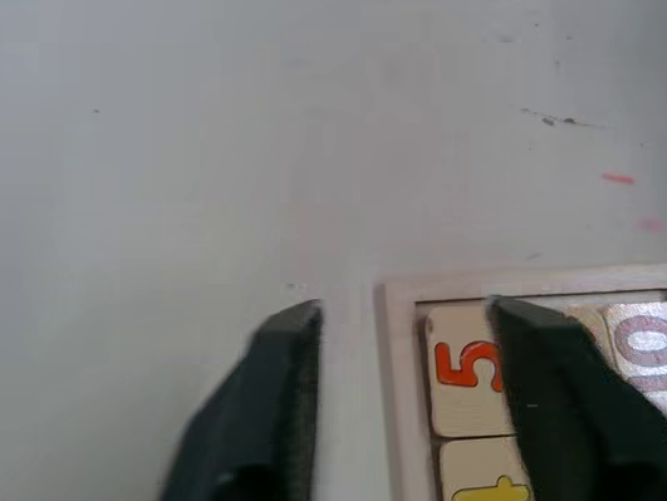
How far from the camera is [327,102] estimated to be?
17.4cm

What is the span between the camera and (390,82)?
179 mm

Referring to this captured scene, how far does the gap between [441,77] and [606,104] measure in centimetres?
6.4

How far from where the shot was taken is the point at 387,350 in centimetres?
14.1

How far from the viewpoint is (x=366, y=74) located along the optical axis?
17.9 centimetres

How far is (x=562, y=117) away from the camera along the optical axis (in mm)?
177

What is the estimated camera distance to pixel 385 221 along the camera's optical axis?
15.7cm

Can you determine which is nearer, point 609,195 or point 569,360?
point 569,360

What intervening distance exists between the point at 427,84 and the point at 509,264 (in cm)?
7.3

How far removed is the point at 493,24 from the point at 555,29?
0.03 meters

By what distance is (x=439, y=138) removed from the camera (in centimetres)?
17.1

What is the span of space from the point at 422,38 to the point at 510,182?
0.07m

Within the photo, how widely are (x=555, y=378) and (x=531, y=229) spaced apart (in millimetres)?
101

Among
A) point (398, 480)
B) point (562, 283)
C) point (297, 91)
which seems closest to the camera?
point (398, 480)

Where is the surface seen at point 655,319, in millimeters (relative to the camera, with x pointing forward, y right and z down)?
(144, 98, 21)

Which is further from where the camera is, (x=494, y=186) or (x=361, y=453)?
(x=494, y=186)

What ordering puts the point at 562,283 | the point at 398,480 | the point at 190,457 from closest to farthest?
the point at 190,457 → the point at 398,480 → the point at 562,283

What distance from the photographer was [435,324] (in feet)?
0.47

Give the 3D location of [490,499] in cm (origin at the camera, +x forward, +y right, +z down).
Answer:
(12.3, 4.1, 6.4)

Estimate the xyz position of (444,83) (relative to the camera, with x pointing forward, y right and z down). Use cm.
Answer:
(18.0, 4.1, -6.1)

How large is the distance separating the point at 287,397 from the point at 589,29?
20.2 cm

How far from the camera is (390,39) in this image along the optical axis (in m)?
0.19

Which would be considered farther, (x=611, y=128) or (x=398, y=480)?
(x=611, y=128)
